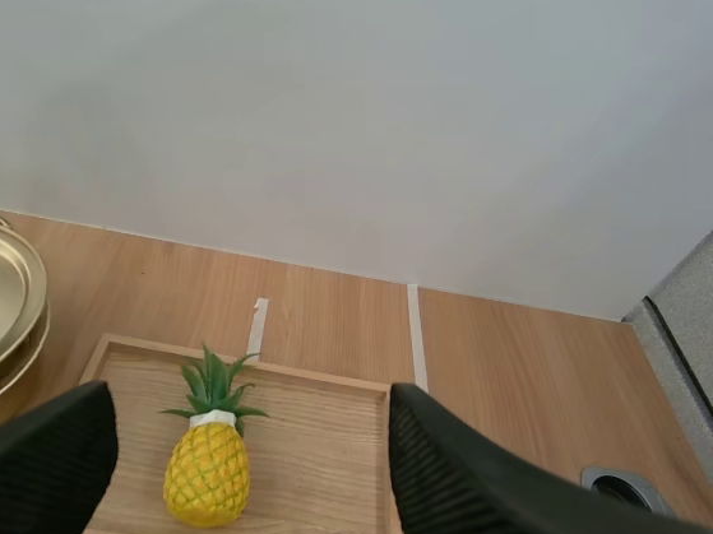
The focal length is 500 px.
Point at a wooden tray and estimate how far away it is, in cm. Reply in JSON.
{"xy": [320, 511], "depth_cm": 36.8}
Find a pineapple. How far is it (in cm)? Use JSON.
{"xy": [207, 483], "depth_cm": 31.4}
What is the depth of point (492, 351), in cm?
51.2
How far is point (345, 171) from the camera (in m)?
0.462
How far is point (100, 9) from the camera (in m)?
0.374
